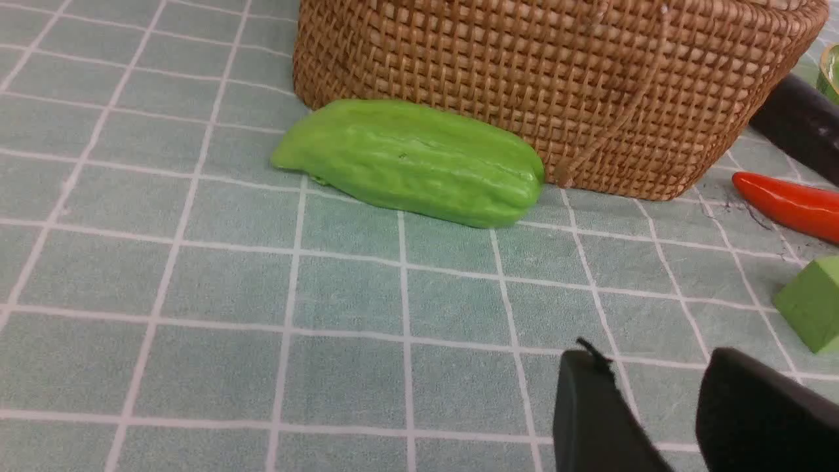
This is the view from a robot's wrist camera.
Input: Would a right-to-left scan of this photo reach the gourd before the carrot?
Output: no
Input: If you index the photo as a matrix with rows counted from the top, does the gourd sit in an earlier row than the green cube @ column 809, row 305?
Output: yes
Input: Which of the dark eggplant or the gourd could a straight wire from the camera reach using the shorter length?
Output: the gourd
Input: Is the dark eggplant less or more of a hazard to an arm working on the right side of the view than to one on the left?
Output: more
Input: If a crop box centered on the green cube @ column 809, row 305 were slid until it was centered on the gourd, would it slide right or left?
Output: left
Input: Which way must the camera pan, right or left, for the dark eggplant to leave the frame without ever passing the middle?
Output: left
